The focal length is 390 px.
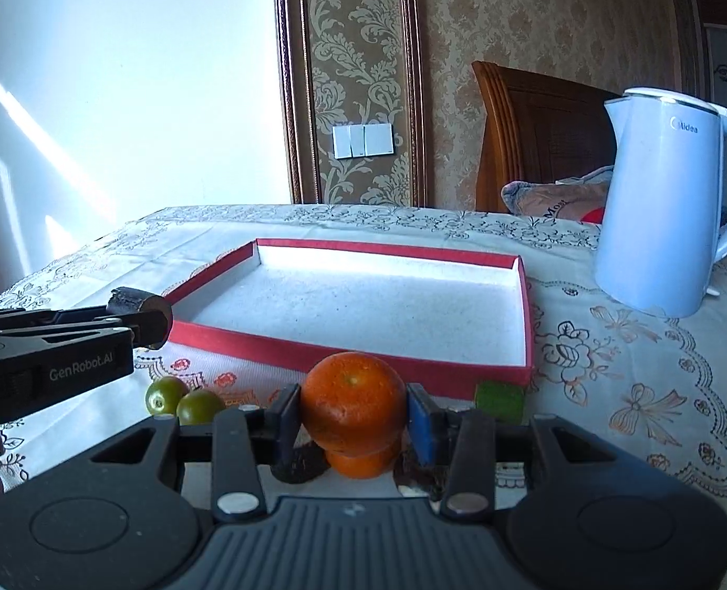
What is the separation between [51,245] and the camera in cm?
84.6

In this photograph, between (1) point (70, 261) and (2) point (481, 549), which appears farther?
(1) point (70, 261)

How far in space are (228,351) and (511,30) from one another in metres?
1.454

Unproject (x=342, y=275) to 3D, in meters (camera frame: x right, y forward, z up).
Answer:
(-0.024, 0.443, 0.022)

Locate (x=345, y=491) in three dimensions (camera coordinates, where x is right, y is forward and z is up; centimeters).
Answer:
(-1.0, 19.8, -10.9)

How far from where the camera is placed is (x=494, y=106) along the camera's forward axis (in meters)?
1.099

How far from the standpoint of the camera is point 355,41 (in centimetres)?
90.6

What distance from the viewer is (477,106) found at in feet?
3.879

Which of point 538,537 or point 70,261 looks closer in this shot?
point 538,537

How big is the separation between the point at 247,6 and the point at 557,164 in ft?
3.752

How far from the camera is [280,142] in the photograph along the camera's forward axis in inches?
38.23

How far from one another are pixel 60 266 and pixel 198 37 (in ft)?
2.227

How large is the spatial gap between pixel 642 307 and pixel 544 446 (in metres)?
0.375

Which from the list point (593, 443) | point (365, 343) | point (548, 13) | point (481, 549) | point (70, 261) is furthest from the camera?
point (548, 13)

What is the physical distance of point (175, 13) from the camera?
740mm

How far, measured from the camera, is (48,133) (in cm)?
72.8

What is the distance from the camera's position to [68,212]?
838 millimetres

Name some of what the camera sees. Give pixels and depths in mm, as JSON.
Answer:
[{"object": "pale blue kettle", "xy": [670, 200], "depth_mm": 296}]
